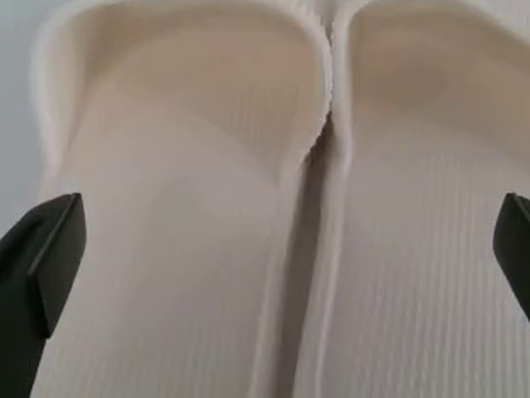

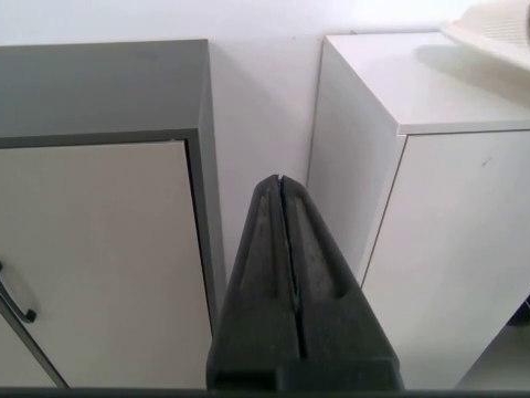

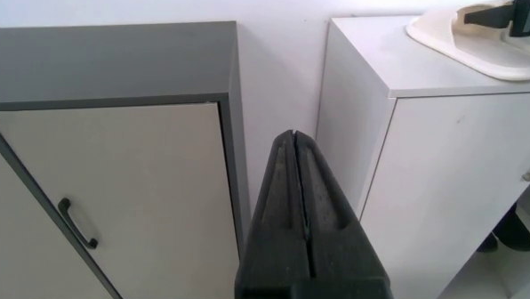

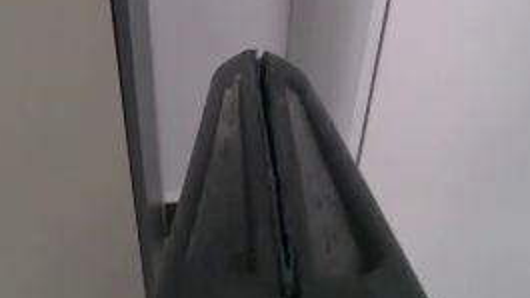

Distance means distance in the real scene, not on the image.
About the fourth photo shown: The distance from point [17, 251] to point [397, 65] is 36.1 cm.
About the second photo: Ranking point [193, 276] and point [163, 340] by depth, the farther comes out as point [163, 340].
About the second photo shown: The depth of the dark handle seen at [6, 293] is 33.4 cm.
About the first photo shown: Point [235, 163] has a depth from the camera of 22.4 cm.
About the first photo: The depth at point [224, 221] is 21.1 cm.
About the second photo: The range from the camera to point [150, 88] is 30.7 cm.
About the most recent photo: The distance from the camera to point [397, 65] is 47.7 cm.
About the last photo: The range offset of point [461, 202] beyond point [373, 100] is 10.0 cm.
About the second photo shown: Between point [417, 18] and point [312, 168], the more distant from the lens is point [312, 168].
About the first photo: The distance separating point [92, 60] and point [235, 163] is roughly 8.3 cm.
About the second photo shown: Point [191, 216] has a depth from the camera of 29.3 cm.
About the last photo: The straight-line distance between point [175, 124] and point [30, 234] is 31.2 cm.
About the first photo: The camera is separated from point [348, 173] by 21.8 cm.
